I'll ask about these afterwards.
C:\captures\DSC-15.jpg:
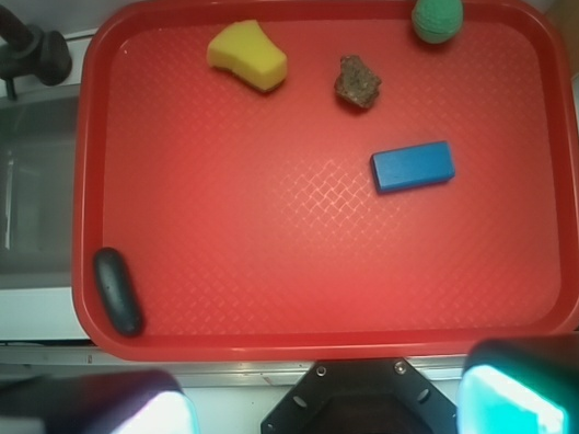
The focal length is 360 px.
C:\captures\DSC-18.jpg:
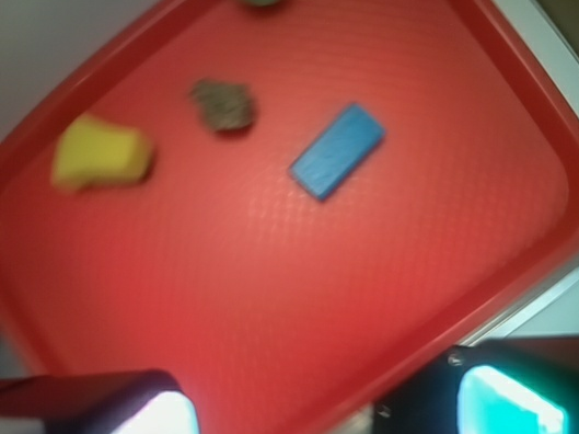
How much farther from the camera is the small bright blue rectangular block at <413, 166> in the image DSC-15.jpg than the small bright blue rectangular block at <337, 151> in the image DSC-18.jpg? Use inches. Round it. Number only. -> 2
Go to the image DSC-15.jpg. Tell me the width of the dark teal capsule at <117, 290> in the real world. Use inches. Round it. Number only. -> 1
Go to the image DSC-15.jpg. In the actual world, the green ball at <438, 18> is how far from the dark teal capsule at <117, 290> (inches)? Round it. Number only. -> 13
